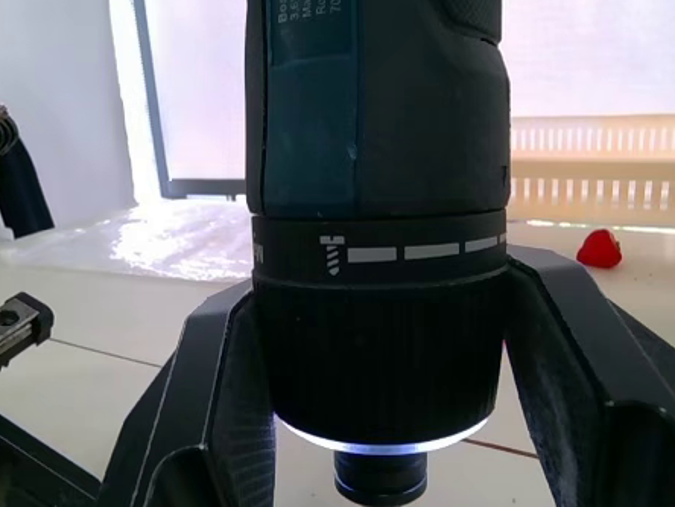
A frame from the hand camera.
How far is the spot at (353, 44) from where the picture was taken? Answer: roughly 7.4 centimeters
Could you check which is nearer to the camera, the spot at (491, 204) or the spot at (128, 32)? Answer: the spot at (491, 204)
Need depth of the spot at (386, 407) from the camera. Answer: roughly 8.3 centimeters
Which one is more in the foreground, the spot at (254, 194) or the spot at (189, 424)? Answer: the spot at (189, 424)
